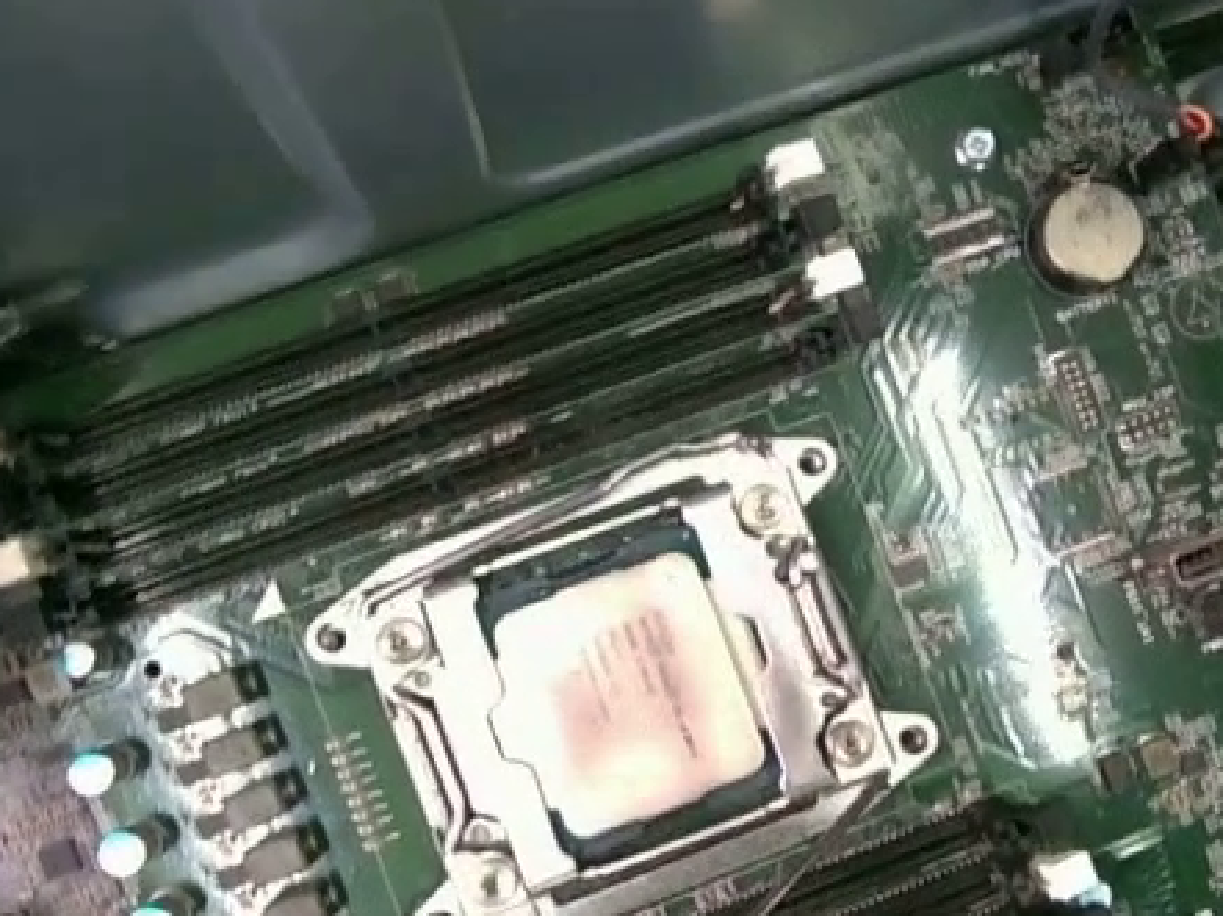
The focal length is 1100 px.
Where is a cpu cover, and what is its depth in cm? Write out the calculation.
Pixel: (457, 698)
Endpoints: (411, 771), (838, 608)
Size in the image = √((838 - 411)² + (771 - 608)²) = 457 px
Real size ≈ 8.3 cm
Distance = focal length × real size / size in the image = 1100 × 8.3 / 457 = 20.0 cm
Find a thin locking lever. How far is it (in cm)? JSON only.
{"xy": [798, 870], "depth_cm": 20.5}
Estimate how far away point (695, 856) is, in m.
0.20
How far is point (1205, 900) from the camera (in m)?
0.21
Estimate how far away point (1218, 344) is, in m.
0.22
